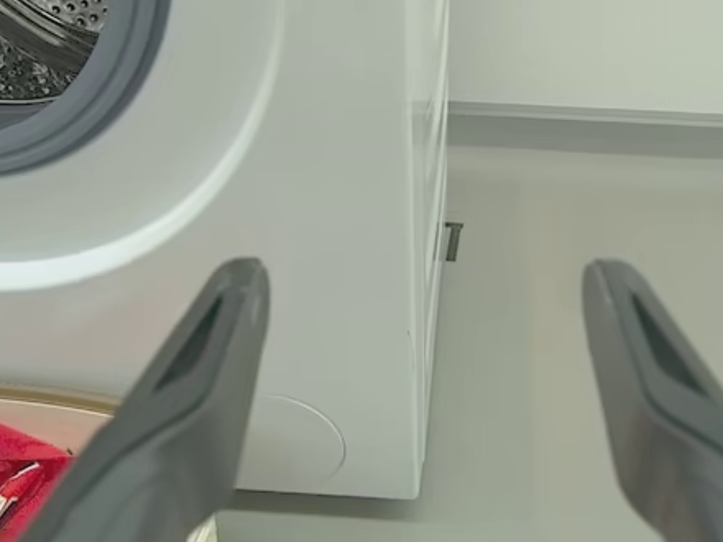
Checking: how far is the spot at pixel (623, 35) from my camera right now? Roughly 1.027m from the viewpoint.
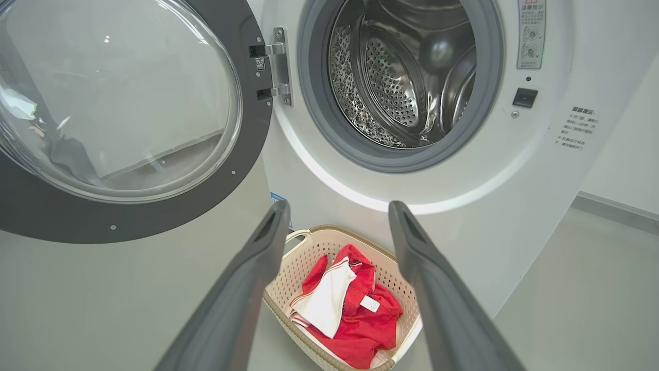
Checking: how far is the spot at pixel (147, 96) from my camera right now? Roughly 0.323m from the viewpoint.
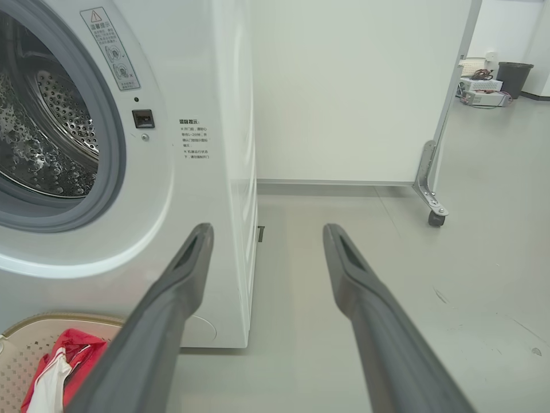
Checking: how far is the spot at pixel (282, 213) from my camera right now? Roughly 1.022m from the viewpoint.
